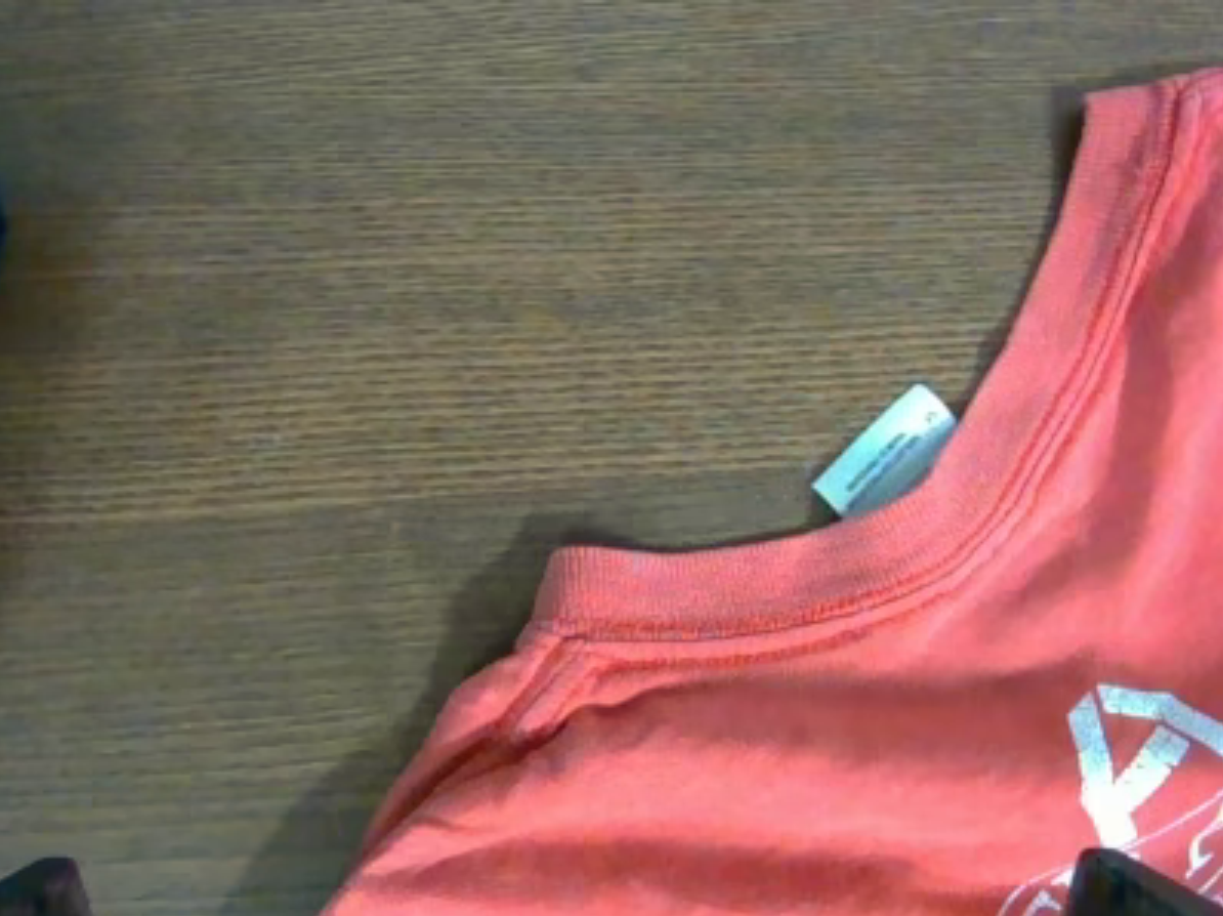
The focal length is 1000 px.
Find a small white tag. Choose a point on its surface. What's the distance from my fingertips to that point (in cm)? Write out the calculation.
Where the fingertips would meet: at (574, 907), depth ≈ 9.5 cm
Small white tag: at (886, 459), depth ≈ 21.6 cm
Forward = object depth - fingertip depth = 21.6 - 9.5 = 12.1 cm
Right of the fingertips ≈ 6.6 cm
Down from the fingertips ≈ -5.4 cm
Distance = sqrt(forward^2 + right^2 + down^2) = sqrt(12.1^2 + 6.6^2 + (-5.4)^2) = 14.8 cm
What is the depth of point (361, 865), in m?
0.198
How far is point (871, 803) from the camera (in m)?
0.211
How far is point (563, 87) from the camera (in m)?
0.215
